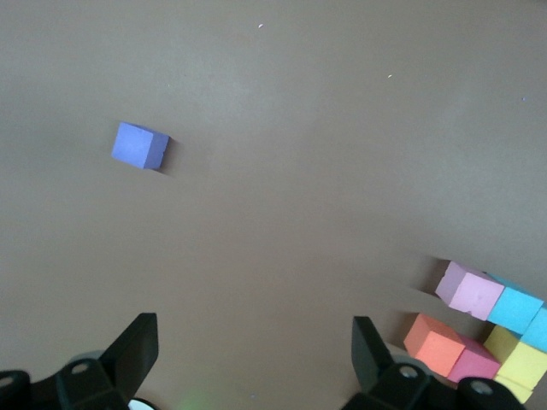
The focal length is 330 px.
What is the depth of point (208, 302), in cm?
61.7
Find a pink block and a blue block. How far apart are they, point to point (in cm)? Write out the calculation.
Pink block: pixel (466, 289), depth ≈ 50.0 cm
Blue block: pixel (139, 145), depth ≈ 52.8 cm
Difference in the image plane ≈ 55.5 cm
Depth difference = 52.8 − 50.0 = 2.8 cm
Distance = √(difference in the image plane² + depth difference²) = √(55.5² + 2.8²) = 55.6 cm
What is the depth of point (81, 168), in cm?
60.4
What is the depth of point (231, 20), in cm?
53.2
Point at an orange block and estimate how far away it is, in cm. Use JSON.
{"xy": [432, 342], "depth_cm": 52.0}
